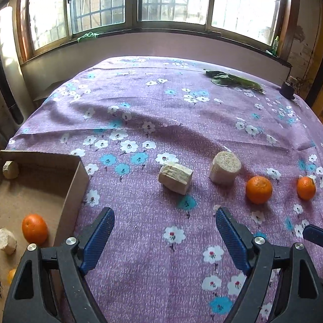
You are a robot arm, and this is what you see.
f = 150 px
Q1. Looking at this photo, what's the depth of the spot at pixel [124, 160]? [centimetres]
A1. 19.4 centimetres or so.

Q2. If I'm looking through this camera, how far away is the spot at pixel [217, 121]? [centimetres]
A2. Looks like 24.9 centimetres.

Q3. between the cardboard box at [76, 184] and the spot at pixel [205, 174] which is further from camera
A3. The spot at pixel [205, 174] is further.

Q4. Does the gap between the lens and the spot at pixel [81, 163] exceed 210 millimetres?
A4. No.

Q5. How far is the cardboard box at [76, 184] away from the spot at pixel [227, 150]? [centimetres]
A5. Estimated: 18.6 centimetres.

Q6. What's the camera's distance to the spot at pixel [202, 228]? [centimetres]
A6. About 14.1 centimetres.

